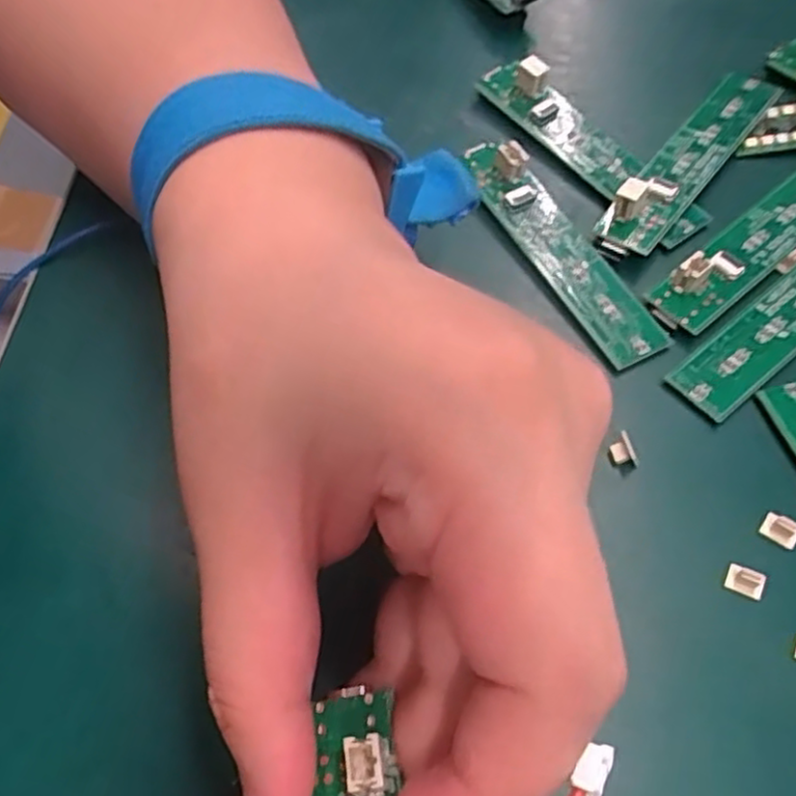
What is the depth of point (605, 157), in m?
0.20
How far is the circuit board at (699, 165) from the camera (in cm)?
20.5
